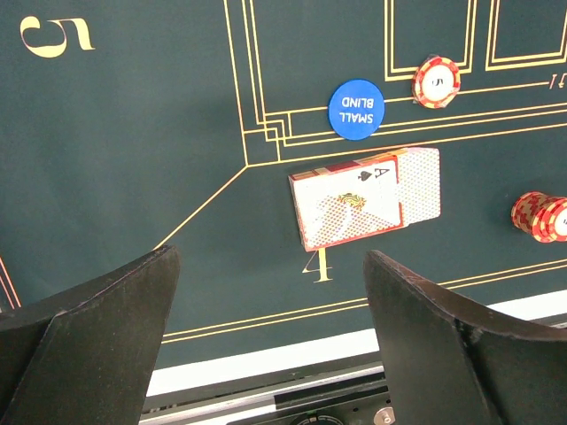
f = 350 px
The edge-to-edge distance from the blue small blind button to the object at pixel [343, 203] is 15 mm.
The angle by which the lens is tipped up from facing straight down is 21 degrees.
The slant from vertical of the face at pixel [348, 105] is 88 degrees.
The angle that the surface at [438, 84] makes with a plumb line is 89 degrees.
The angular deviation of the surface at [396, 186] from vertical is 87 degrees.
